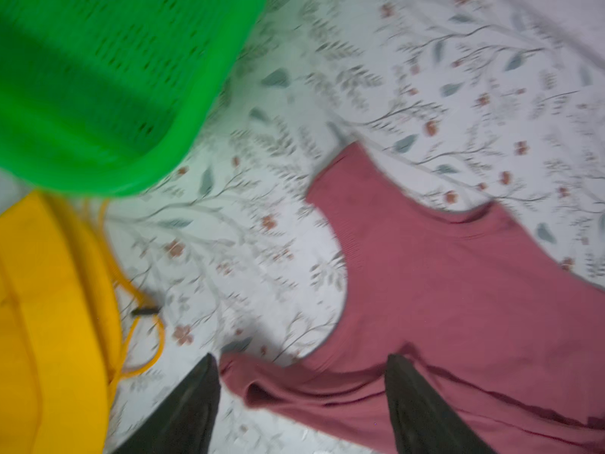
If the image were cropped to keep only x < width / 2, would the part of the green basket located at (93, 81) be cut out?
No
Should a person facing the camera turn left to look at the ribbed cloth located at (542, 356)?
Yes
